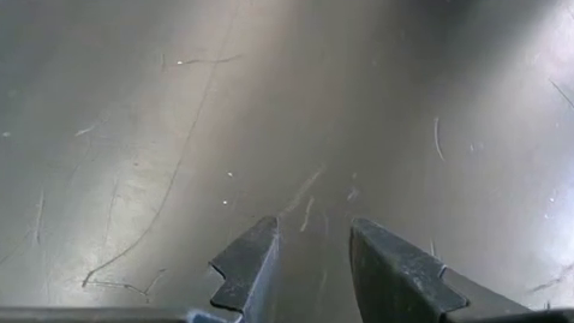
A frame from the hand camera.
camera-to-point [31, 102] distance:
7 in.
d(point [31, 102], point [507, 59]):
11 in.
point [507, 59] depth beyond point [189, 222]:
3 in.
point [417, 29] depth from viewpoint:
10 in.
point [462, 13] camera distance:
10 in.
point [228, 102] or point [501, 27] farther away:
Point [501, 27].
spatial distance point [417, 29] to point [228, 102]:
5 in.
